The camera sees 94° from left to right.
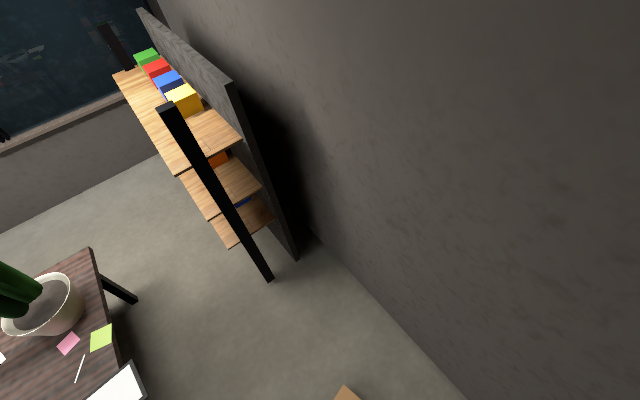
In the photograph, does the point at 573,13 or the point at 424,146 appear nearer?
the point at 573,13

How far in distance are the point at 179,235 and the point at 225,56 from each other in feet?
6.106

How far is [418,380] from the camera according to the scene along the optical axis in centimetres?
205.2

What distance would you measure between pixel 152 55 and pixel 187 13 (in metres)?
0.471

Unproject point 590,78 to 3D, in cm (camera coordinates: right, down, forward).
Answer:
(47.9, -21.5, 52.9)

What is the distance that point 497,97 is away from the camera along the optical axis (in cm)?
68.5

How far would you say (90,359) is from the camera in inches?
65.91

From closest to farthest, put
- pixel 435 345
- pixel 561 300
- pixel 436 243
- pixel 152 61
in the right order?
pixel 561 300 → pixel 436 243 → pixel 435 345 → pixel 152 61

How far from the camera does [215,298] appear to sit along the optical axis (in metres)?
2.609

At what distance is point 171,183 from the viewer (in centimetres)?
359.6

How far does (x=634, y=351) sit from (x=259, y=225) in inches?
74.37

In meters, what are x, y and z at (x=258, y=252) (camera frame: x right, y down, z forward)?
(-0.468, 0.399, 2.270)

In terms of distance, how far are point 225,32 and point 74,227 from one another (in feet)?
9.663

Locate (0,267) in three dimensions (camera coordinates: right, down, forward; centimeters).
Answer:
(-156.6, 33.1, 146.3)

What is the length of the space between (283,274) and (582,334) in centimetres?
212.6

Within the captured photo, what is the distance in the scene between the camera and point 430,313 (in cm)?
167.3

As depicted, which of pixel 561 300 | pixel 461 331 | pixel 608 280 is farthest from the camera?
pixel 461 331

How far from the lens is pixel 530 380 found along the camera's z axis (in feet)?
4.000

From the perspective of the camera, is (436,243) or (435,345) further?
(435,345)

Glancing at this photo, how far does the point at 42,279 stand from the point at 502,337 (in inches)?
99.76

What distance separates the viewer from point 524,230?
82.9cm

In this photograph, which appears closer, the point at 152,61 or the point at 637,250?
the point at 637,250

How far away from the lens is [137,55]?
218.5cm
